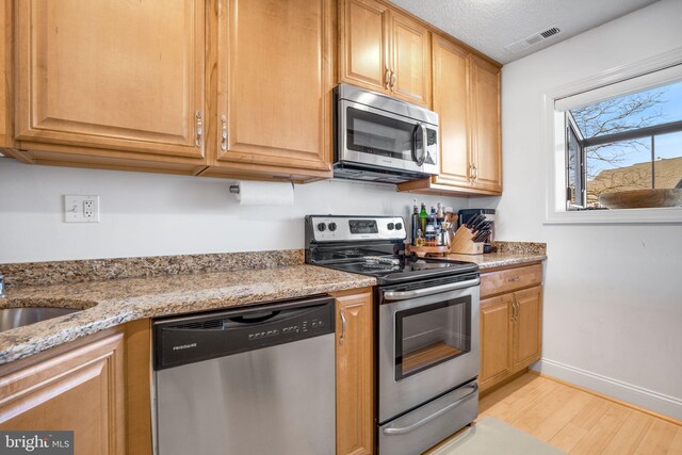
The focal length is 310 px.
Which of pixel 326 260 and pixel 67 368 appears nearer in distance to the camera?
pixel 67 368

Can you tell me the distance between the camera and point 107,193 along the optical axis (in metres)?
1.36

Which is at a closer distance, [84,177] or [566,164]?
[84,177]

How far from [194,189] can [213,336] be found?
848 mm

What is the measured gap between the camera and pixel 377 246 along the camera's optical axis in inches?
81.6

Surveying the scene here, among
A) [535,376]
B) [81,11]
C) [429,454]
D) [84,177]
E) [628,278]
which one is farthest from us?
[535,376]

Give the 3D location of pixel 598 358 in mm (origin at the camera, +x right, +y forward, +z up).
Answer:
(1761, 2148, -897)

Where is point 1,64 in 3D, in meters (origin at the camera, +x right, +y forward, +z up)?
(-1.02, 0.94, 0.49)

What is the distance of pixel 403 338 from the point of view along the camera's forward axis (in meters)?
1.49

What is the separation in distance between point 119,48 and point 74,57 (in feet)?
0.47

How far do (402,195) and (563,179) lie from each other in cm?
125

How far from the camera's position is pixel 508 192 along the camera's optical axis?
2.63 m

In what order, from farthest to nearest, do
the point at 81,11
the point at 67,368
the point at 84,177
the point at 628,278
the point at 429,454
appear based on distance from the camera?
the point at 628,278 → the point at 429,454 → the point at 84,177 → the point at 81,11 → the point at 67,368

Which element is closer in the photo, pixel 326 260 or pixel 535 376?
pixel 326 260

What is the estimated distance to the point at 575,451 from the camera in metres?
1.60

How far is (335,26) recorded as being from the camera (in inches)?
65.8

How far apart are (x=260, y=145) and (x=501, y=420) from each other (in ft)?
6.71

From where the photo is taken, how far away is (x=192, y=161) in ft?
4.19

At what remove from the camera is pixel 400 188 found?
2.31 meters

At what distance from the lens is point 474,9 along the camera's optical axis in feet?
6.25

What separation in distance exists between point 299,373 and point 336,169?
1085 millimetres

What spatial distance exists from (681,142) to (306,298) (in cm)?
253

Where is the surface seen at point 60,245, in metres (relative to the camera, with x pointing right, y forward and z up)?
(-1.14, 1.27, -0.07)
